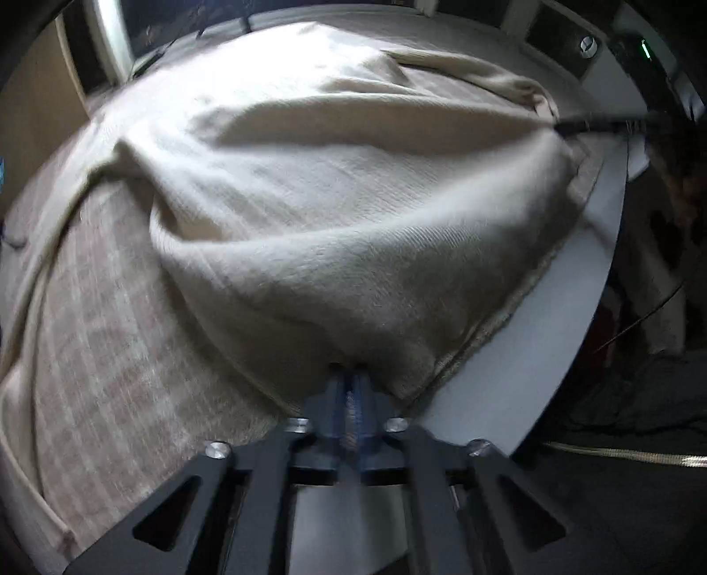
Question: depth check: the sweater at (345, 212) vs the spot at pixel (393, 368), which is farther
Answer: The sweater at (345, 212) is further.

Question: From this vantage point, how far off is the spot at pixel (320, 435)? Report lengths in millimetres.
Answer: I'd say 72 mm.

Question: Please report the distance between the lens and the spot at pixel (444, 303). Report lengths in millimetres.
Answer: 117 mm from the camera.

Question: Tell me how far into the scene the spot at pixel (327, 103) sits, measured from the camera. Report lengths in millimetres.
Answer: Maybe 146 mm.

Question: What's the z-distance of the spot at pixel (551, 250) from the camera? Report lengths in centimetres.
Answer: It's roughly 15 cm from the lens.

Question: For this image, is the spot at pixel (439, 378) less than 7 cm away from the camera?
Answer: no

